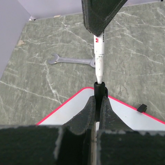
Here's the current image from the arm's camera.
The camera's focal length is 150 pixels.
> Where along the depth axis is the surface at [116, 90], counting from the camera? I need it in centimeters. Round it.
Depth: 44 centimeters.
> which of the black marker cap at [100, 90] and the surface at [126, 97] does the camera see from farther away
That would be the surface at [126, 97].
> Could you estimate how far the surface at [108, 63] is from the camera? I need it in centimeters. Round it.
Roughly 49 centimeters from the viewpoint.
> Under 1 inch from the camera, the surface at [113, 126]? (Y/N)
N
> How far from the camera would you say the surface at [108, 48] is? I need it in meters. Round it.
It's about 0.52 meters away.
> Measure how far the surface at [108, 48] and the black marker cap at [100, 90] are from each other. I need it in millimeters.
I'd say 405 millimeters.
